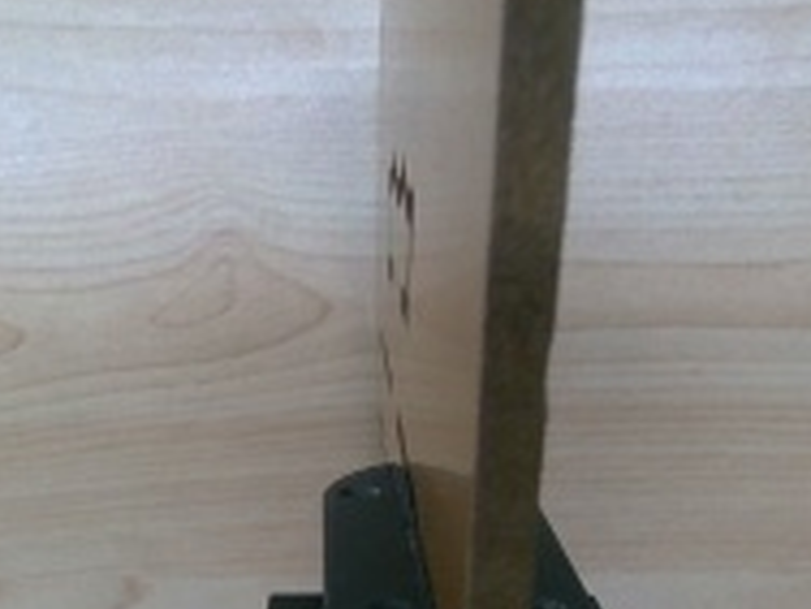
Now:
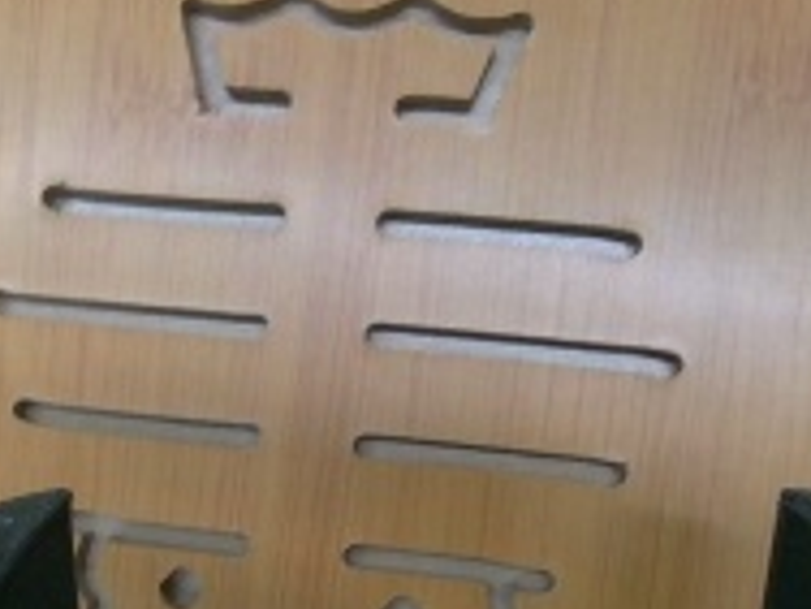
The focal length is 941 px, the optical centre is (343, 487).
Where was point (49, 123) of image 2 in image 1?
[178, 369]
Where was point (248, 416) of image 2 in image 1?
hidden
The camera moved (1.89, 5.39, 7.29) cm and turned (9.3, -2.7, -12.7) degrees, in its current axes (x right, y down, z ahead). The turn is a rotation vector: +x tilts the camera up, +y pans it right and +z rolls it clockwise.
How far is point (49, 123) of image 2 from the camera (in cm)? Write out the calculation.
Match in image 1: (178, 369)
Lens distortion: small
Without the rotation = (178, 369) rotated by (-9.3, 2.7, 12.7) degrees = (237, 493)
Shift in y = 493 - 123 = 370 px
Pixels from centre = 493 - 487 = 6 px
Depth = (focal length × move down - pixels from centre × move ahead) / shift = (941 × 5.39 - 6 × 7.29) / 370 = (5071.99 - 43.74) / 370 = 5028.25 / 370 = 13.6 cm
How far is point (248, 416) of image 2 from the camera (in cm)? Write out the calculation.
Match in image 1: hidden, so can't triangulate
Estimated depth ≈ 13.2 cm
